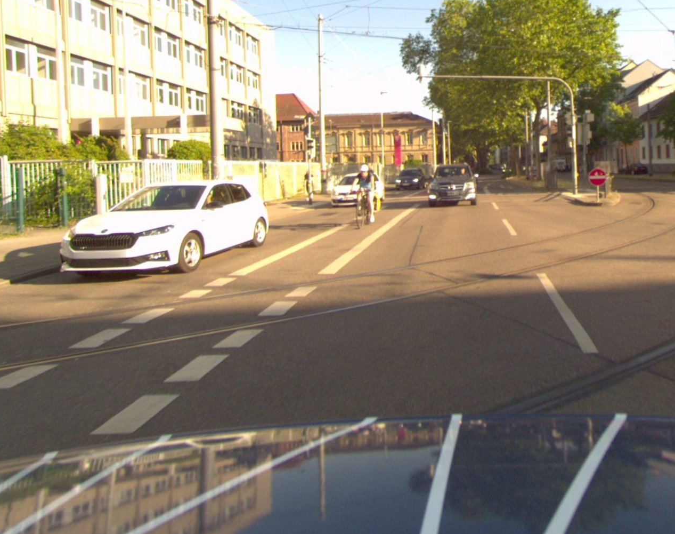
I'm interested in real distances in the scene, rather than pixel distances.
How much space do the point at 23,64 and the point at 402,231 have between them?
35792 mm

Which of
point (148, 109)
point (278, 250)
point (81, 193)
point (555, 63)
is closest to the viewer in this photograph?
point (278, 250)

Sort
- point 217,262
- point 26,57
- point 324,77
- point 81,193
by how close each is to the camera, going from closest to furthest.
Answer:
1. point 217,262
2. point 81,193
3. point 324,77
4. point 26,57

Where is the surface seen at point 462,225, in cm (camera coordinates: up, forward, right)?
(105, 1267, 337)

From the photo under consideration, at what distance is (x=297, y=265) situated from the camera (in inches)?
358

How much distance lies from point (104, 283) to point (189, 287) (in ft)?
5.14

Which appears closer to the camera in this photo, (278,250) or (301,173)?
(278,250)

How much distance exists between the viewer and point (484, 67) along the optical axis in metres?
33.1

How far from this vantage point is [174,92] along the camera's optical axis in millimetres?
48584

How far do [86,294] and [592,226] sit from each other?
1069cm

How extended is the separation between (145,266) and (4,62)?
3154cm

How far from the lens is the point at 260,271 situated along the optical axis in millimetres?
8767

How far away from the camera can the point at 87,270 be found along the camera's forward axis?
7.82m

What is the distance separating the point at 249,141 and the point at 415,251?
57473mm

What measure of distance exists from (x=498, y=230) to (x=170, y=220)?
24.8 ft

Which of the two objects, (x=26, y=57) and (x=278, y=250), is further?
(x=26, y=57)

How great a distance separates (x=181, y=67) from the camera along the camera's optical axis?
160 feet

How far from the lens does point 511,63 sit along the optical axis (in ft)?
86.9

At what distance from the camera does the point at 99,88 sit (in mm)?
39702

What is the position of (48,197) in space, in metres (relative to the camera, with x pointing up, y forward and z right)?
(2.31, 17.09, -8.37)

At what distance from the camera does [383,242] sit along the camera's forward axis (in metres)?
10.8

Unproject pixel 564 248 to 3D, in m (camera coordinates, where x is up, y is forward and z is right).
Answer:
(0.29, 9.18, 4.58)

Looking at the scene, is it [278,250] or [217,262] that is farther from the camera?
[278,250]
